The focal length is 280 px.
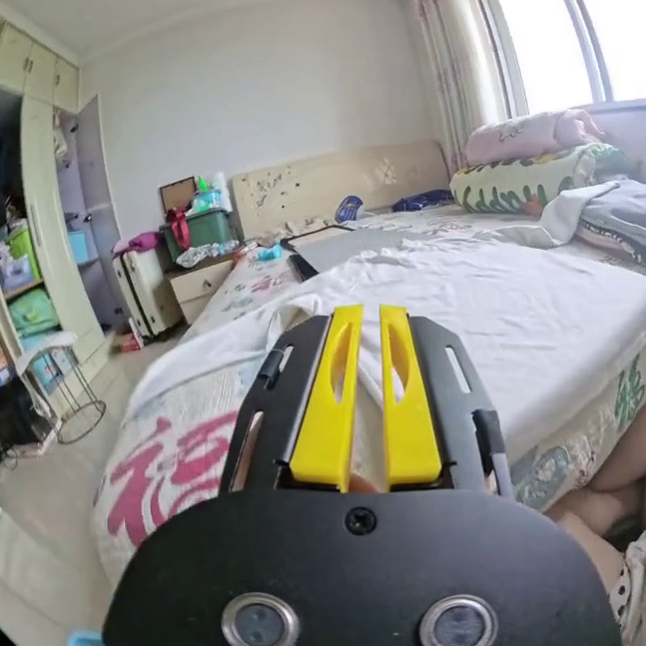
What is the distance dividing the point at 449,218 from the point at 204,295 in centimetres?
265.5

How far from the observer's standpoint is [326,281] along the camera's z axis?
3.722 feet

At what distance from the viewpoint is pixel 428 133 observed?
11.582ft

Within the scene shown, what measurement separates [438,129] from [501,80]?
4.298 ft

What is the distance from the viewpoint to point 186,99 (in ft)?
9.49

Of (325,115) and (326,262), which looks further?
(325,115)

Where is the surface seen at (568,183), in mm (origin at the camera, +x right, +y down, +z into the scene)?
(1492, -857, 1147)

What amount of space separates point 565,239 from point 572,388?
3.314 feet

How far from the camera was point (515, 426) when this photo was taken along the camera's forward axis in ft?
1.00

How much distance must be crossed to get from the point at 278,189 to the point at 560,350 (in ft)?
12.49

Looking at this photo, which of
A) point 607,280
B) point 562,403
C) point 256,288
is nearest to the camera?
point 562,403

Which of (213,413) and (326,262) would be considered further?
(326,262)

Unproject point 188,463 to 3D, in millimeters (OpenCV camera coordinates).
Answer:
(-259, 262, 466)

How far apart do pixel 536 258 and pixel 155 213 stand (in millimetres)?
4260

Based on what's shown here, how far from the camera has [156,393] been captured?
0.71 m

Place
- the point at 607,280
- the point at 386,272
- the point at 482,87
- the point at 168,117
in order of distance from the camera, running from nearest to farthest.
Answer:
the point at 607,280, the point at 386,272, the point at 482,87, the point at 168,117

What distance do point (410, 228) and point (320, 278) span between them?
118.1 cm

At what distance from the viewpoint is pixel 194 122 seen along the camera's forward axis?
10.020ft

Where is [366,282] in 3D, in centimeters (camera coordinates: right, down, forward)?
(15.6, -14.7, 99.4)

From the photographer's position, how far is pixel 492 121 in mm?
2377

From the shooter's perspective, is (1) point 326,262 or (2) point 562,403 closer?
(2) point 562,403

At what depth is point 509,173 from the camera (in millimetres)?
1643

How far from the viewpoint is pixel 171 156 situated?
3.17 metres
